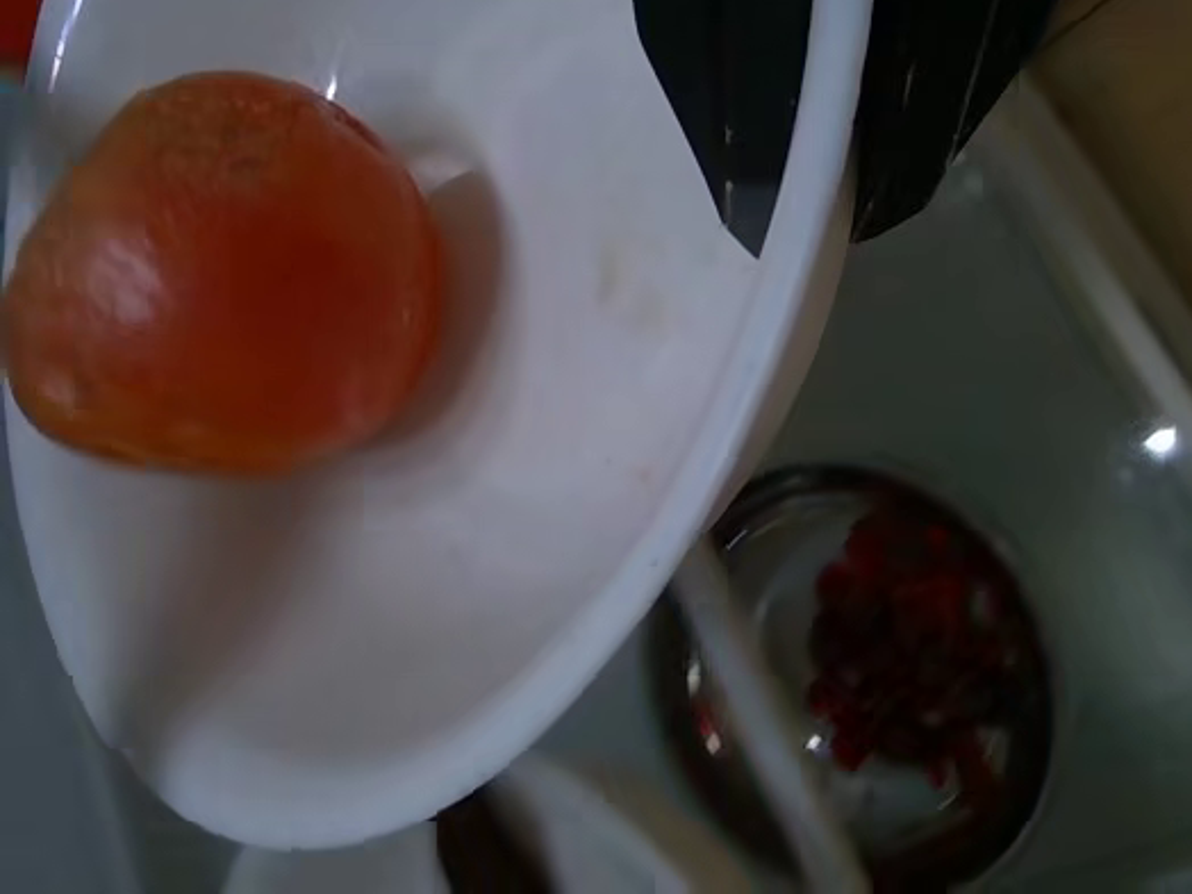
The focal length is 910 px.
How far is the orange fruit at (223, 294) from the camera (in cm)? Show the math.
Actual span: about 5.9 cm
Opposite edges: (206, 473), (245, 75)
Span in pixels = sqrt((245 - 206)^2 + (473 - 75)^2) = 400 px
Distance = focal length * actual span / span in pixels = 910 * 5.9 / 400 = 13.4 cm
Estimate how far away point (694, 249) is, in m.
0.12
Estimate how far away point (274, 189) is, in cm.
12.7
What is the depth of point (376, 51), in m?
0.17
